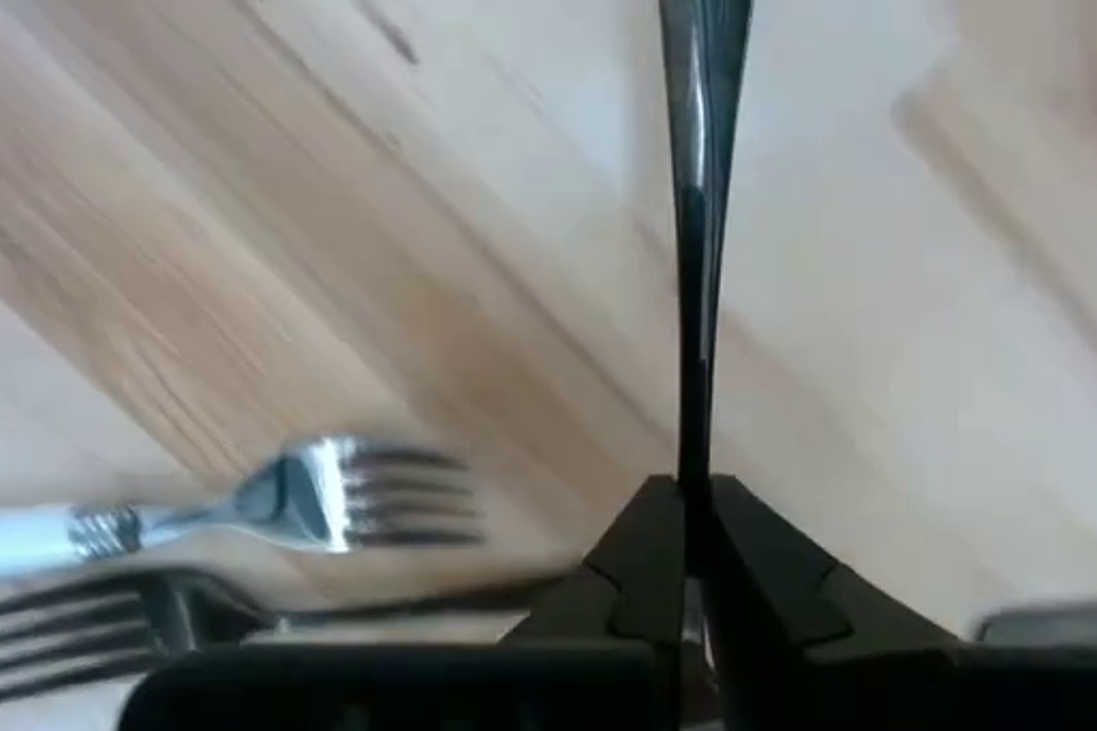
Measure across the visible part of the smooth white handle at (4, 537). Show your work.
Real size ≈ 1.4 cm
Opposite edges: (2, 510), (7, 576)
Size in pixels = sqrt((7 - 2)^2 + (576 - 510)^2) = 66 px
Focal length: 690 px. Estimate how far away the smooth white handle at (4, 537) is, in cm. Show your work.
Distance = focal length * real size / size in pixels = 690 * 1.4 / 66 = 14.6 cm
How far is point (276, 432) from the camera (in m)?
0.145
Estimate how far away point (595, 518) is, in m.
0.149
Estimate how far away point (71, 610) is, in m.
0.147
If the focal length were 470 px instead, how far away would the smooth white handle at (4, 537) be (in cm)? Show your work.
Distance = focal length * real size / size in pixels = 470 * 1.4 / 66 = 10.0 cm
